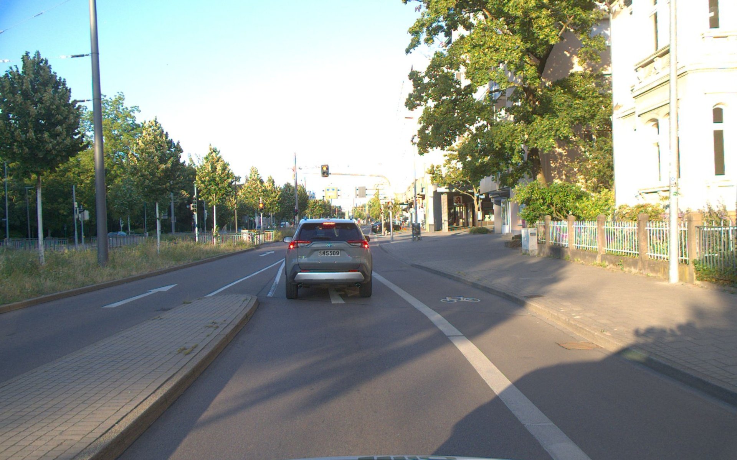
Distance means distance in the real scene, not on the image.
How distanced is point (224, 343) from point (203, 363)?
4.02 feet

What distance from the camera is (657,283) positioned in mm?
12231

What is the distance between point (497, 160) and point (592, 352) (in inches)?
797

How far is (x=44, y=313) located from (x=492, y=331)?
845 cm

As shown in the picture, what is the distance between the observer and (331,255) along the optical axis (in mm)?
12296

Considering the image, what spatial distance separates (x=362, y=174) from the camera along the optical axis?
49429mm

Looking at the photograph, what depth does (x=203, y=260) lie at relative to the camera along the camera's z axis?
26828 mm

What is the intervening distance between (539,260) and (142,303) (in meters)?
12.1

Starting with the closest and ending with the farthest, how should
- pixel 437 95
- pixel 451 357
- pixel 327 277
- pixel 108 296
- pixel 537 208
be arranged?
1. pixel 451 357
2. pixel 327 277
3. pixel 108 296
4. pixel 537 208
5. pixel 437 95

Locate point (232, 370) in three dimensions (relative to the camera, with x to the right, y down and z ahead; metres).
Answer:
(-1.53, 1.48, 6.66)

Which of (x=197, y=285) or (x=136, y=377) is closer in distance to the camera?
(x=136, y=377)

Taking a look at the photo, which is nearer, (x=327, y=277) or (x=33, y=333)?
(x=33, y=333)

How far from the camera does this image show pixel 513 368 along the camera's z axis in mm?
6730

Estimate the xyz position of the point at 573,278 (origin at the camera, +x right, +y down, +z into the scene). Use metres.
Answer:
(4.57, 1.14, 14.22)

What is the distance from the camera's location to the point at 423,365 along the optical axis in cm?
700

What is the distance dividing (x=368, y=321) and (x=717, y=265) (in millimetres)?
6458

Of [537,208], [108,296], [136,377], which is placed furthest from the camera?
[537,208]

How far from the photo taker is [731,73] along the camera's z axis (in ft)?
53.9

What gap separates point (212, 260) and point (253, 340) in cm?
2004

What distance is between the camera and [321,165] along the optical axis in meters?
49.4

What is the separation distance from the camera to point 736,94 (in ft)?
53.8

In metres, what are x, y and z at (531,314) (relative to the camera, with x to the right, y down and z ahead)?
(2.64, 1.42, 10.41)
